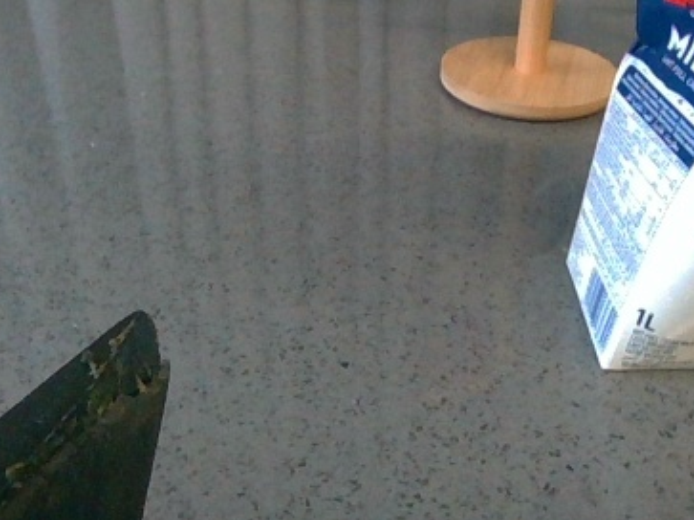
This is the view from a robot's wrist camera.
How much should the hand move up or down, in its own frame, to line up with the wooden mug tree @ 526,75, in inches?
5.7 inches down.

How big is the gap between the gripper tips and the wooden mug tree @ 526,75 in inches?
17.6 inches.

